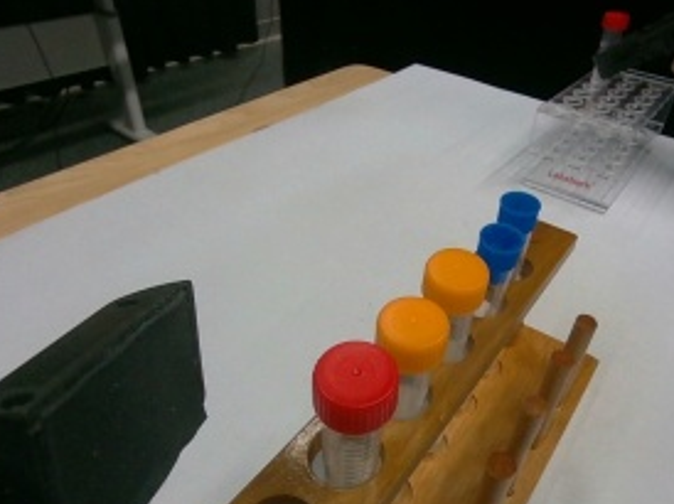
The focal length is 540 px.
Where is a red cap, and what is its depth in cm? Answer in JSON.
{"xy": [355, 367], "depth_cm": 12.8}
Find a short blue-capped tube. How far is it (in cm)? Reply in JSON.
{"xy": [500, 244], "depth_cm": 19.8}
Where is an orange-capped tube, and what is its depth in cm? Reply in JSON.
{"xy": [414, 320], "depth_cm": 15.0}
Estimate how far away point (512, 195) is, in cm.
21.8
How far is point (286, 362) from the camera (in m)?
0.299
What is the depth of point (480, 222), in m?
0.425
